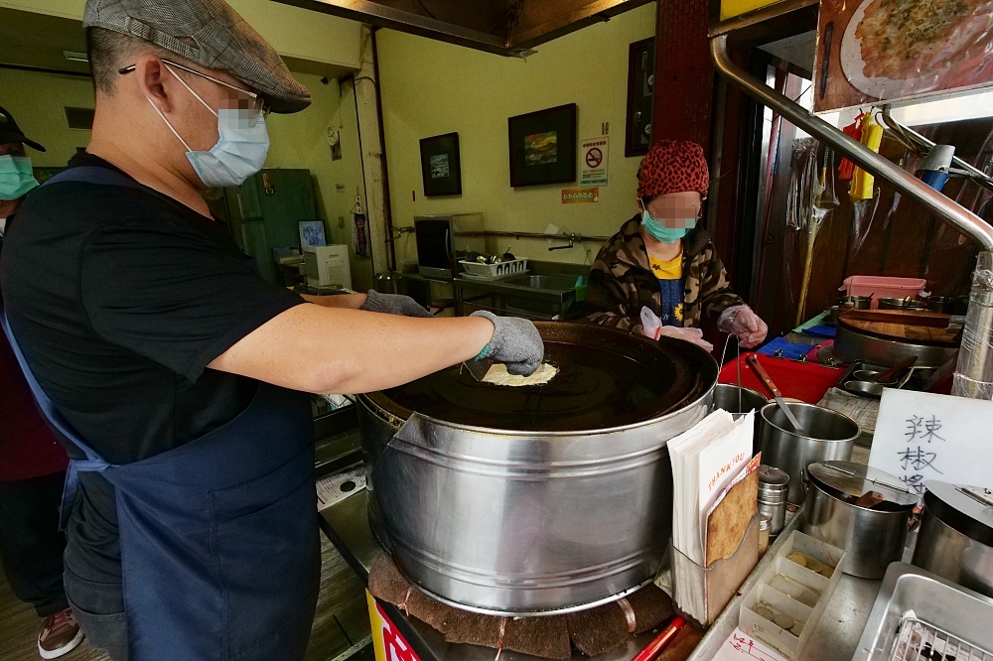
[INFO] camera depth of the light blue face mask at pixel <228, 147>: 0.682m.
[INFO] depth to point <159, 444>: 0.611m.
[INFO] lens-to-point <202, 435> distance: 0.624m.
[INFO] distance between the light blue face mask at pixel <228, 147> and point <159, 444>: 0.353m.
